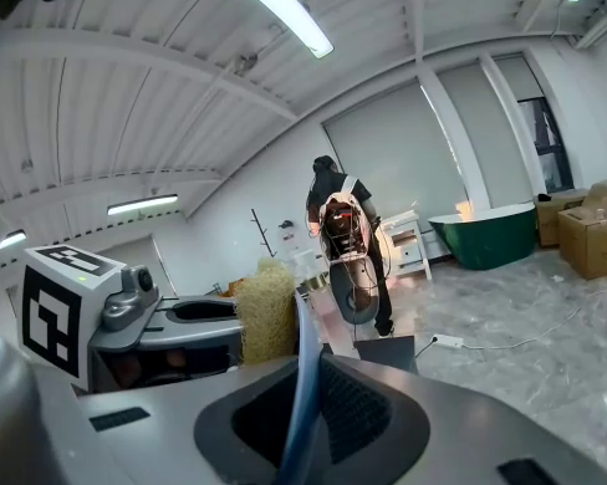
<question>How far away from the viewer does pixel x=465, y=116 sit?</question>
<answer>Around 179 centimetres</answer>
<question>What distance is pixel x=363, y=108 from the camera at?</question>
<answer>Around 246 centimetres</answer>
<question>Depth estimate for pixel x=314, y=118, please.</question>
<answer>Around 277 centimetres</answer>
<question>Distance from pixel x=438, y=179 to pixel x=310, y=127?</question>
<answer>Around 207 centimetres</answer>
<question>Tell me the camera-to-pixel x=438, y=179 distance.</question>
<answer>Around 218 centimetres</answer>
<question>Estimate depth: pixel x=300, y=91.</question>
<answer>Around 230 centimetres</answer>
